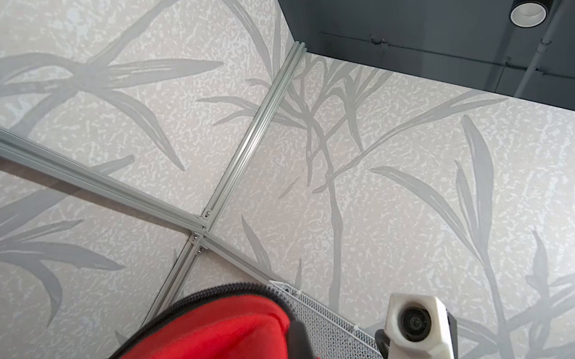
Please estimate how far the surface at (222,116) lies from the surface at (549,347). In centimeters, please. Just the number. Answer: 76.1
What's the depth to the surface at (43,107) in centimeters? Just the number. Answer: 43.7
Which is nearest the camera out of the surface at (549,347) and the surface at (282,41)? Answer: surface at (549,347)
